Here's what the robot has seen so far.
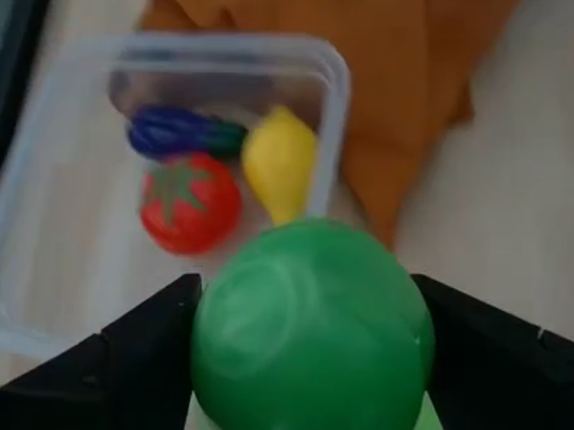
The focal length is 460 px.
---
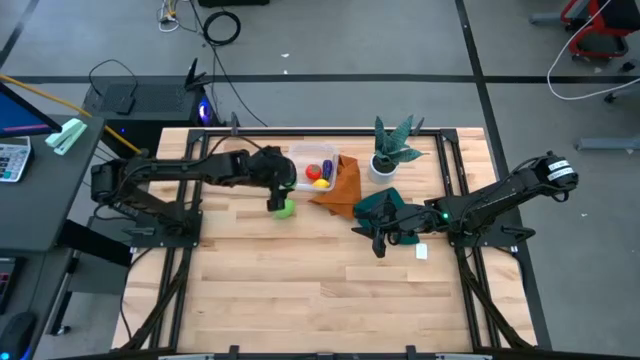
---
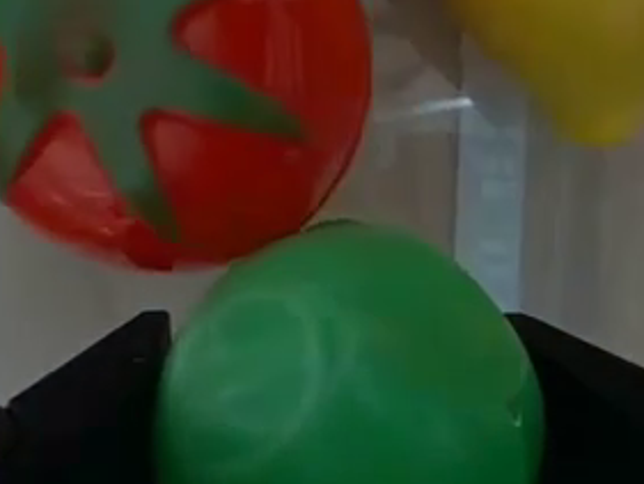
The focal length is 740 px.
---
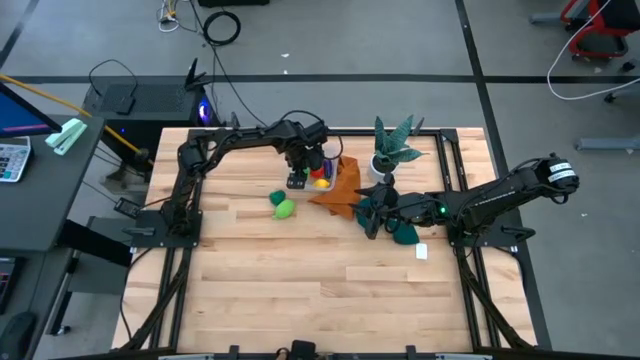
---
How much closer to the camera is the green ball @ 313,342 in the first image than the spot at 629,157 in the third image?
64 millimeters
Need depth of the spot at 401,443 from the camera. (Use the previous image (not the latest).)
approximately 69 millimeters
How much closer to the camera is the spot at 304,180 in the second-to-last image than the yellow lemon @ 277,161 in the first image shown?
141 millimeters
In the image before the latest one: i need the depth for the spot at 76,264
approximately 133 millimeters
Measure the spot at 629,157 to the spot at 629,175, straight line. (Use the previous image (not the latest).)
approximately 3 millimeters
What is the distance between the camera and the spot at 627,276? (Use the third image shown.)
approximately 140 millimeters
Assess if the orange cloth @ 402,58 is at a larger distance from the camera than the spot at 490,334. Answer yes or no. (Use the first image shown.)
yes
